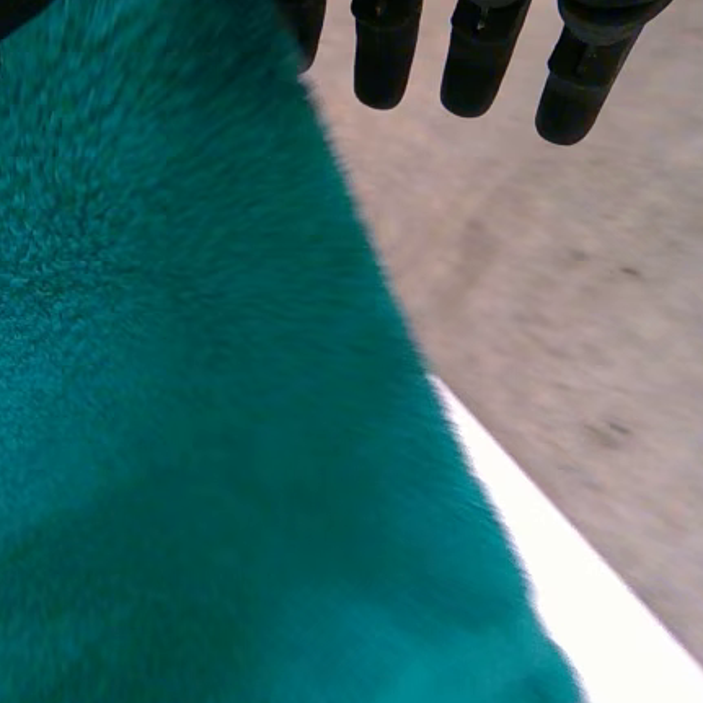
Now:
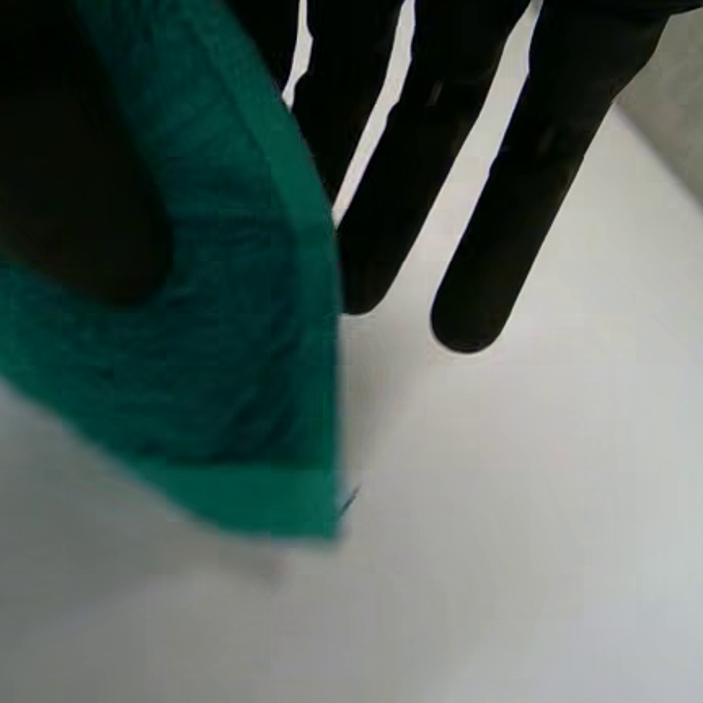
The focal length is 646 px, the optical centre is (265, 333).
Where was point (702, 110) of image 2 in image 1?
[526, 400]
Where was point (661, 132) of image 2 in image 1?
[496, 419]
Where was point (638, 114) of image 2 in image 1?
[473, 401]
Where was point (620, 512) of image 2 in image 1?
out of view
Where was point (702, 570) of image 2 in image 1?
out of view
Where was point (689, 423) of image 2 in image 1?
out of view
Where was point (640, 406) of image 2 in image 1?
out of view
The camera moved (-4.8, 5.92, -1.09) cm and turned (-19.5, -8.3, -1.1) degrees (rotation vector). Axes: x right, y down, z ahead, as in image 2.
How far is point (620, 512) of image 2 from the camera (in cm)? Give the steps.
Same point in image 1: out of view, so can't triangulate
Depth by eye ≈ 23.0 cm
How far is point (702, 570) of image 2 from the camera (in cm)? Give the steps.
Same point in image 1: out of view, so can't triangulate
Depth by eye ≈ 23.5 cm
